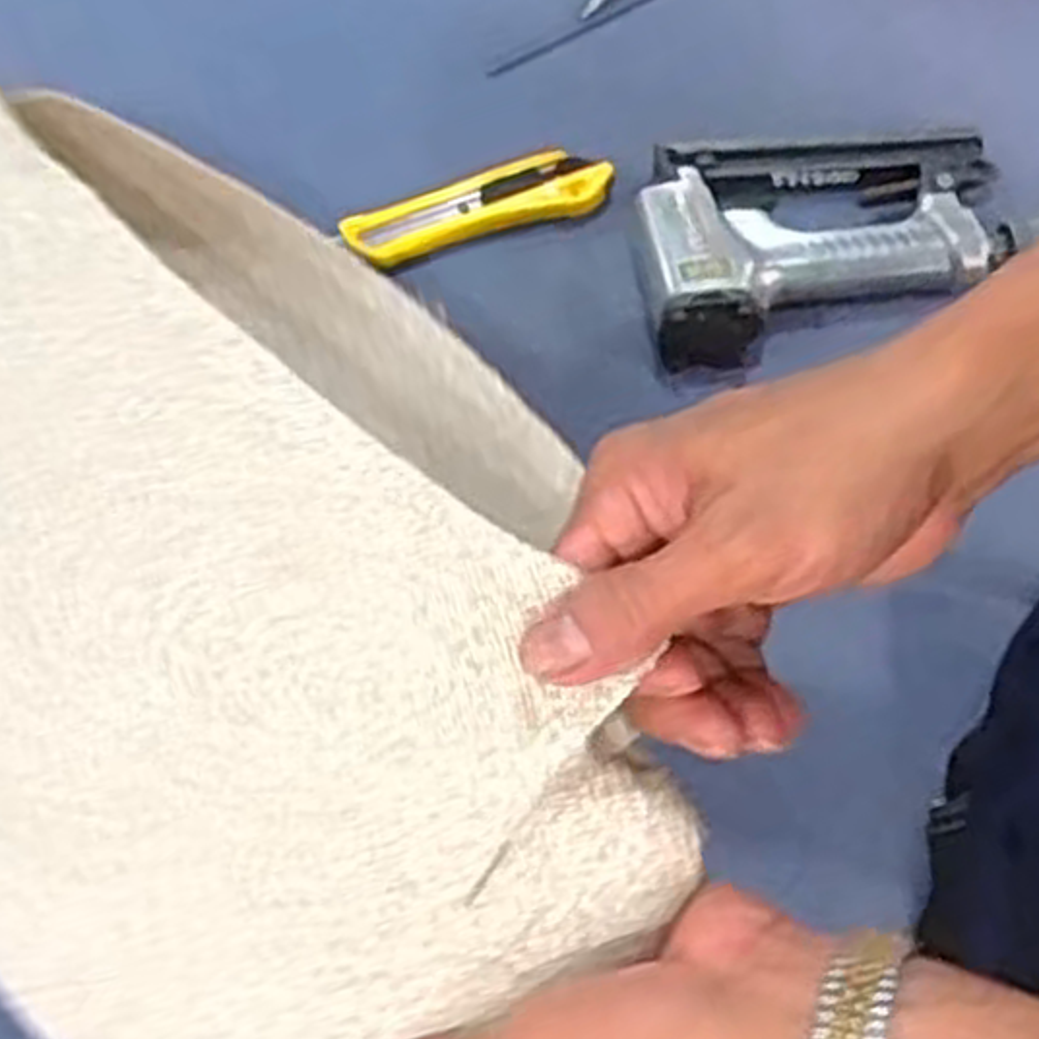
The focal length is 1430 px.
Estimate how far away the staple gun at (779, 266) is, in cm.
72.1
